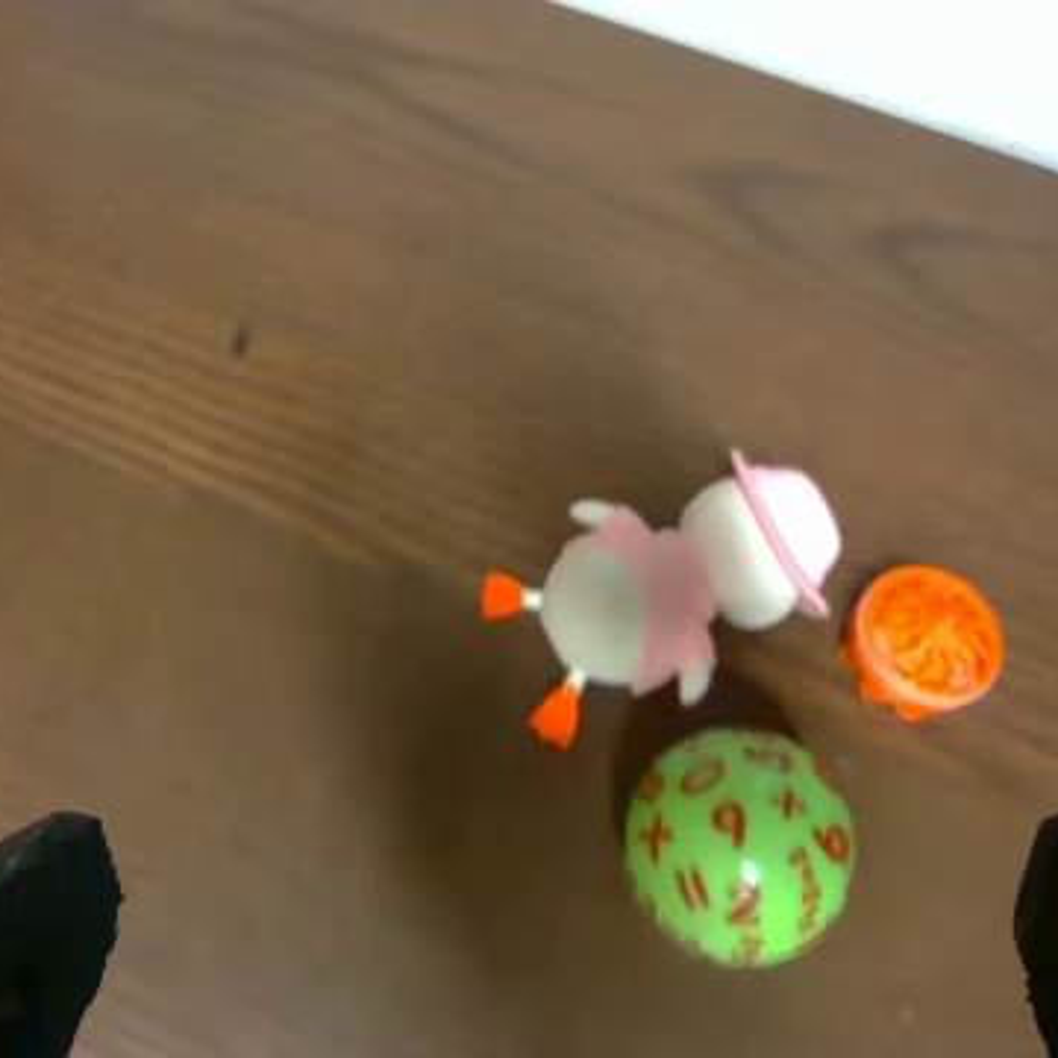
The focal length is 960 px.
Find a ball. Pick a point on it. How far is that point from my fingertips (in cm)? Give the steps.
Where the fingertips would meet: pixel (540, 868), depth: about 9.5 cm
Ball: pixel (742, 839), depth: about 25.2 cm
Ahead = object depth - fingertip depth = 25.2 - 9.5 = 15.7 cm
Right of the fingertips: about 5.2 cm
Down from the fingertips: about 4.8 cm
Total distance = sqrt(ahead^2 + right^2 + down^2) = sqrt(15.7^2 + 5.2^2 + 4.8^2) = 17.2 cm
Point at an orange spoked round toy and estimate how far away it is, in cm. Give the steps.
Location: (927, 650)
Opposite edges: (890, 570), (954, 709)
Apparent span = sqrt((954 - 890)^2 + (709 - 570)^2) = 153 px
True span: about 5.3 cm
Distance = focal length * true span / apparent span = 960 * 5.3 / 153 = 33.3 cm
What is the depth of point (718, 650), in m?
0.35
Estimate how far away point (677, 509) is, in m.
0.37
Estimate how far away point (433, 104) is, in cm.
46.3
